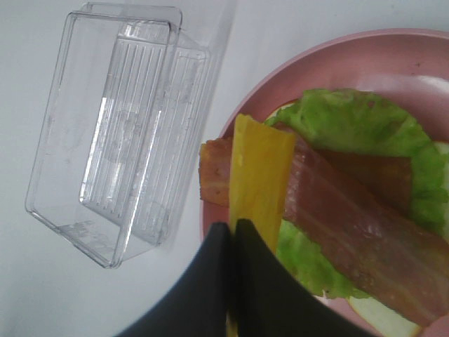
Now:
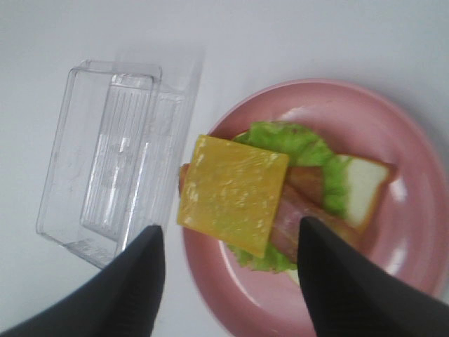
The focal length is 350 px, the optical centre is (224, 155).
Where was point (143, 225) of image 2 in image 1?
[152, 210]
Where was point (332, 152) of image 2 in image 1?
[427, 139]
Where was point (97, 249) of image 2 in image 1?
[96, 236]
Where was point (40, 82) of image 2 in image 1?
[37, 31]
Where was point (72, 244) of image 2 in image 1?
[67, 228]
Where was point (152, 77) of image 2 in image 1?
[169, 24]
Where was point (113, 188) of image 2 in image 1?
[118, 163]
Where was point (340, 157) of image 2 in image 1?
[439, 147]
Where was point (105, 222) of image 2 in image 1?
[108, 202]
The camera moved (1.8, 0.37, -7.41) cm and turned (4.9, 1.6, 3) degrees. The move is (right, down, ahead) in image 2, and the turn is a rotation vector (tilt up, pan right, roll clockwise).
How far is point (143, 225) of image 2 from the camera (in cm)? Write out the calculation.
Match in image 1: (152, 210)
Lens distortion: small
Corrected for the turn = (152, 210) rotated by (-4.9, -1.6, -3) degrees = (144, 246)
Disparity in y = 246 − 225 = 21 px
Pixels from centre = 246 − 155 = 91 px
Depth = (focal length × move down − pixels from centre × move ahead) ÷ disparity = (350 × 0.37 − 91 × (-7.41)) ÷ 21 = (129.5 − (-674.31)) ÷ 21 = 803.81 ÷ 21 = 38.3 cm
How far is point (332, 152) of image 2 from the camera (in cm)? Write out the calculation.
Match in image 1: (427, 139)
Lens distortion: small
Corrected for the turn = (427, 139) rotated by (-4.9, -1.6, -3) degrees = (414, 159)
Disparity in x = 414 − 332 = 82 px
Pixels from centre = 414 − 224 = 190 px
Depth = (focal length × move right − pixels from centre × move ahead) ÷ disparity = (350 × 1.8 − 190 × (-7.41)) ÷ 82 = (630 − (-1407.9)) ÷ 82 = 2037.9 ÷ 82 = 24.9 cm
